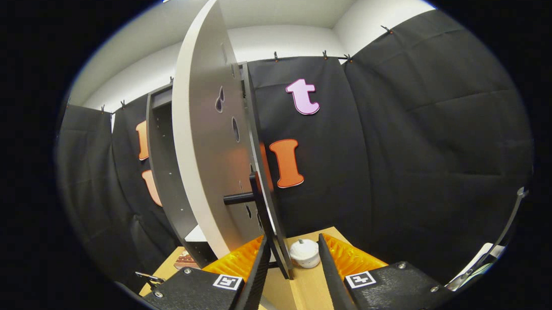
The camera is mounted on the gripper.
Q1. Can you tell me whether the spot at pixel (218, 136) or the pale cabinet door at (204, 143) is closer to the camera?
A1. pale cabinet door at (204, 143)

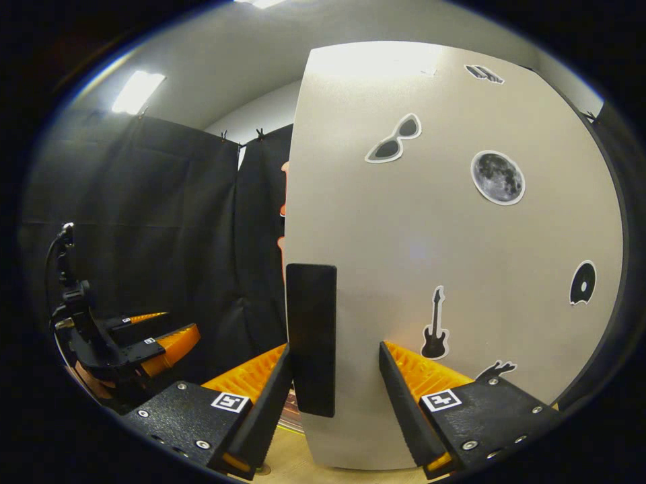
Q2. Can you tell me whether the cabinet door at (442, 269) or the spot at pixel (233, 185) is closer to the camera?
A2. cabinet door at (442, 269)

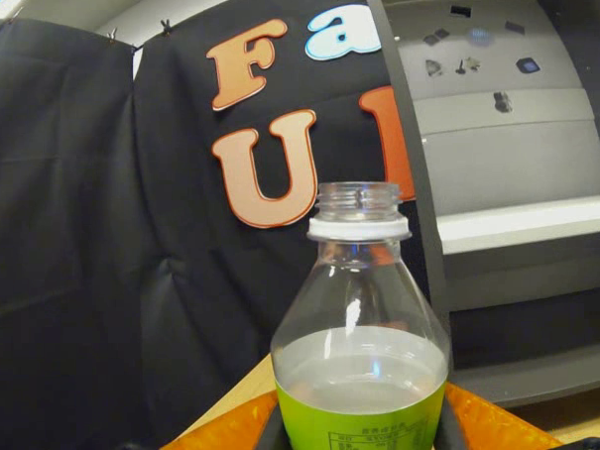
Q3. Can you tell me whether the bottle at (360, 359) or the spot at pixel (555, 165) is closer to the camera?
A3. bottle at (360, 359)

